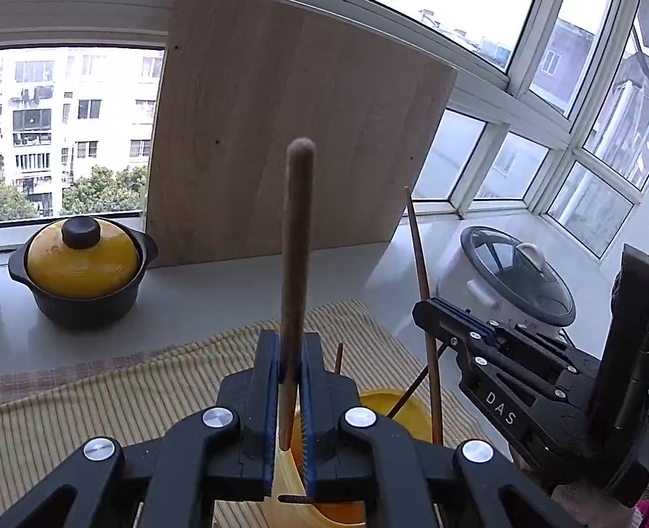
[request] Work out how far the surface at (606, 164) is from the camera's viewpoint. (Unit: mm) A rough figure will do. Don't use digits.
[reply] One thousand three hundred fifty-one millimetres.
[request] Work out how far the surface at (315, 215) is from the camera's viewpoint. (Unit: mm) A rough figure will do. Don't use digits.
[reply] Six hundred eighty-one millimetres.
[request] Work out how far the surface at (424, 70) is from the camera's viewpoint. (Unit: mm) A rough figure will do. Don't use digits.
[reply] Six hundred fourteen millimetres.
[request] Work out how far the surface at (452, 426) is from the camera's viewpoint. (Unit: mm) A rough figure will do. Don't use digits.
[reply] Five hundred millimetres.
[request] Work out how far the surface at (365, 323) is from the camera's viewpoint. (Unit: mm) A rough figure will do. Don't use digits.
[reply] Six hundred six millimetres.
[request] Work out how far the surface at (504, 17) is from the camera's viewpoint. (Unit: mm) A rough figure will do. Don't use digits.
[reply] Seven hundred eighty-four millimetres.
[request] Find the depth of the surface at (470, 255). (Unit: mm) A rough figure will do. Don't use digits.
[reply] Six hundred fifteen millimetres.
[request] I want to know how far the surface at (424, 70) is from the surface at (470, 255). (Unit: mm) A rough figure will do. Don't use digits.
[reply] Three hundred thirty-eight millimetres.
